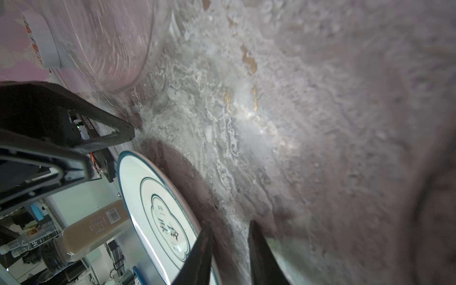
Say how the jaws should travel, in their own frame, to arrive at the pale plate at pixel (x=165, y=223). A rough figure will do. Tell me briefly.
Move 0.07m to the left, 0.07m down and 0.05m forward.
